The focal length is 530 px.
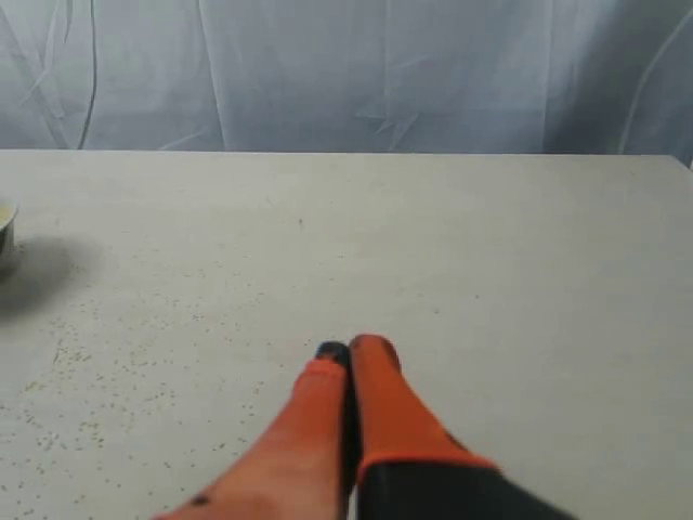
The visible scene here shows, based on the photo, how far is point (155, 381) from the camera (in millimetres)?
358

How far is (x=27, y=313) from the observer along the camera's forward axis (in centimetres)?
41.9

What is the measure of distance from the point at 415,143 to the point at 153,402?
558mm

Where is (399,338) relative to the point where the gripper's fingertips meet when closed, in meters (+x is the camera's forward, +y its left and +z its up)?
(0.270, -0.038, -0.040)

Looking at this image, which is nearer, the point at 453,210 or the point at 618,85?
the point at 453,210

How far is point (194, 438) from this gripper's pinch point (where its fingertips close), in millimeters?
235

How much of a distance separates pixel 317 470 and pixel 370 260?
0.408 metres

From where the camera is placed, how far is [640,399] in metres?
0.340

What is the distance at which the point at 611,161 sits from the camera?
0.649 meters

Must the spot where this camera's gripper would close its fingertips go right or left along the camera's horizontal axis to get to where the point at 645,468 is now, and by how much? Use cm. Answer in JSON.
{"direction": "right", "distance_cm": 16.5}

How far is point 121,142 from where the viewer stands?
2.733 ft

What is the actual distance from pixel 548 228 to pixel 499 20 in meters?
0.323

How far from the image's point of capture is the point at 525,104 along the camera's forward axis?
29.35 inches

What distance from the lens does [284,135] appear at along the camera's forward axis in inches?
31.60

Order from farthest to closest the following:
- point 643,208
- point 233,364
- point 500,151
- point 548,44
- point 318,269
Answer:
point 500,151 > point 548,44 > point 643,208 > point 318,269 > point 233,364

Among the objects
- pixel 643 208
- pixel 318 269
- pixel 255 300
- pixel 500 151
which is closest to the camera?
pixel 255 300

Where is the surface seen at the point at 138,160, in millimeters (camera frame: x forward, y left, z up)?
(670, 259, 96)

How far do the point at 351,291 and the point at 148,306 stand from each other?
0.529 ft

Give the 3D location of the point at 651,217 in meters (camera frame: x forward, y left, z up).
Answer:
(0.535, -0.304, 0.020)

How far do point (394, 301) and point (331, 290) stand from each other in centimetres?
5.3

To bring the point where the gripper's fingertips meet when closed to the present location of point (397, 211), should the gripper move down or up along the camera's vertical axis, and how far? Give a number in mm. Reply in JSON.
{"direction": "up", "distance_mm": 60}

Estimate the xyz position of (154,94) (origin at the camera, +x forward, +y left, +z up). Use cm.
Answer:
(78.8, 28.0, 20.9)

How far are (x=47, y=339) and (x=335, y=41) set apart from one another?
0.517m

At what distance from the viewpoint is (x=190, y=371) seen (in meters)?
0.365

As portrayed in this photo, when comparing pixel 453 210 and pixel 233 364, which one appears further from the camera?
pixel 453 210

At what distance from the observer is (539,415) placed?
0.331 meters

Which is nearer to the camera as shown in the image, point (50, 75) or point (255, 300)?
point (255, 300)
